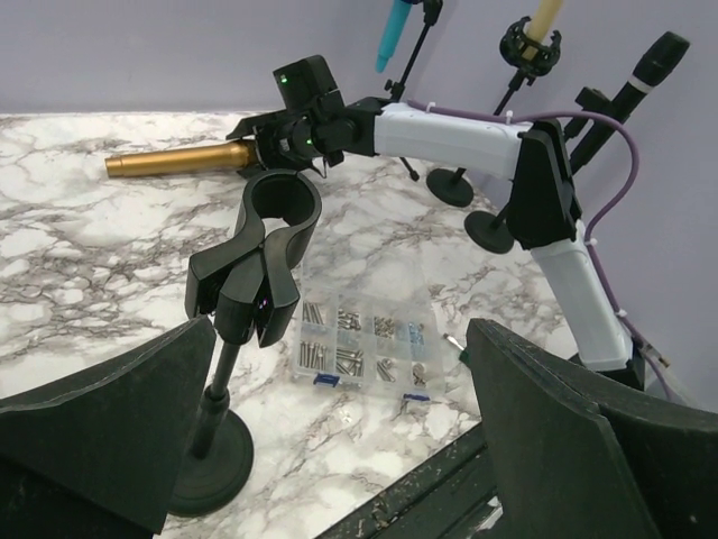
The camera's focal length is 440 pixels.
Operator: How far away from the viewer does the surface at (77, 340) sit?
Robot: That's 47.5 centimeters.
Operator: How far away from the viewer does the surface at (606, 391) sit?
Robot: That's 8.4 centimeters.
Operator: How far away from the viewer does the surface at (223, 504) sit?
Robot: That's 42.3 centimeters.
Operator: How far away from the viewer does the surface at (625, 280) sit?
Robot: That's 85.6 centimeters.
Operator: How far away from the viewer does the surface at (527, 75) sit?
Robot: That's 76.6 centimeters.
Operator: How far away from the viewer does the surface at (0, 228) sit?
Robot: That's 52.5 centimeters.
